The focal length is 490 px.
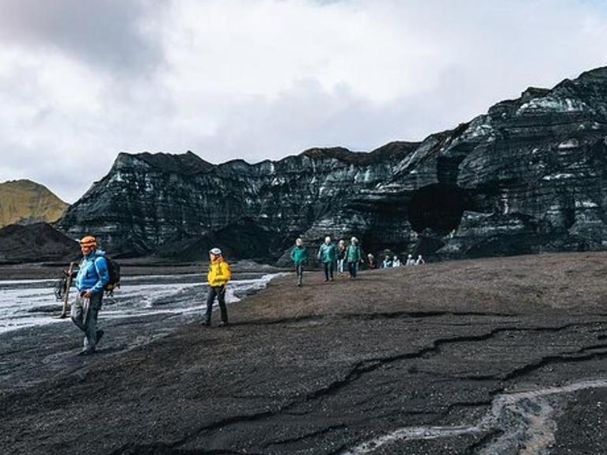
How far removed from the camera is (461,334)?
1221 cm

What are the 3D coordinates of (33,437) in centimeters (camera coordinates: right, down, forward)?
(-331, 259, 571)

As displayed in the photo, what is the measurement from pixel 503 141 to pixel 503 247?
57.6 ft

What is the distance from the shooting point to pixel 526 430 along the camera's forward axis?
6.08 meters

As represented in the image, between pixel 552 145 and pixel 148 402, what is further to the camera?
pixel 552 145

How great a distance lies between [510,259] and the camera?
3756 centimetres

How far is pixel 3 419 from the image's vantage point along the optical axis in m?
6.45

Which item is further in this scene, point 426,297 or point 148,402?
point 426,297

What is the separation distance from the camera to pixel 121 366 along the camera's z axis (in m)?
9.59

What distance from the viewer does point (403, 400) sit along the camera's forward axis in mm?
7194

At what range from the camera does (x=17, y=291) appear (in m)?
33.1

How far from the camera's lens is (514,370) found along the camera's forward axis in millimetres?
8839

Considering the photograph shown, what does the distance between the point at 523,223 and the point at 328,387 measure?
249 ft

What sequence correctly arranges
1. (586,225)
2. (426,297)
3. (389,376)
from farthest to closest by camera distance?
(586,225)
(426,297)
(389,376)

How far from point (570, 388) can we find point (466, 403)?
2065 millimetres

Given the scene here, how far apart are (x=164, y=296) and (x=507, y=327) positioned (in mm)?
21234

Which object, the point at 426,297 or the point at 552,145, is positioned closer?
the point at 426,297

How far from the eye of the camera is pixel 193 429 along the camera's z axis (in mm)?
5989

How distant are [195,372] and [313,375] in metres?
2.27

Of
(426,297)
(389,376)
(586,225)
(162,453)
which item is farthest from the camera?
(586,225)

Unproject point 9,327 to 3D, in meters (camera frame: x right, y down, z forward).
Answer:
(-9.89, 3.39, 15.73)

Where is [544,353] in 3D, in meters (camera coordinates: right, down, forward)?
(4.85, 2.57, 10.19)

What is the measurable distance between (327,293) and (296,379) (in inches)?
524
